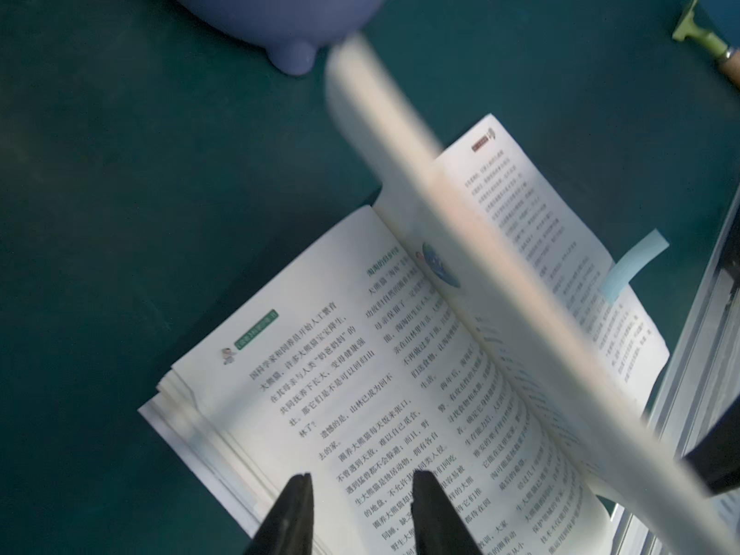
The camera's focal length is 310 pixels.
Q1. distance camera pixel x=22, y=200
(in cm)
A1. 16.4 cm

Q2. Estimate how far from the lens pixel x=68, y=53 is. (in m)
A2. 0.184 m

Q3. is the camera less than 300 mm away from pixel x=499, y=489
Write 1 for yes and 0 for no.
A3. 1

